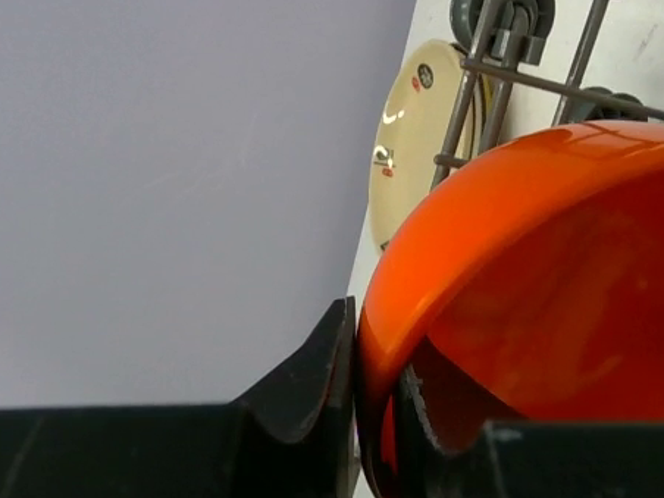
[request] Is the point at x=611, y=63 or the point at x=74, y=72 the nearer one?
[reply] the point at x=611, y=63
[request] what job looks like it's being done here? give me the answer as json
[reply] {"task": "moving an orange bowl at a dish rack"}
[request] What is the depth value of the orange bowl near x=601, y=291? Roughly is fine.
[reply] 15 centimetres
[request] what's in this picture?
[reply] a dark gripper is pinching the rim of a shiny orange bowl, with a cream plate and a grey wire rack behind it.
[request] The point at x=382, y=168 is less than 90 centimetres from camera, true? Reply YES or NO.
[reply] YES
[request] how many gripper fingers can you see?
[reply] there are two gripper fingers in view.
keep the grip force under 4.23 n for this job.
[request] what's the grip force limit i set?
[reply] the grip force limit is 4.23 n.
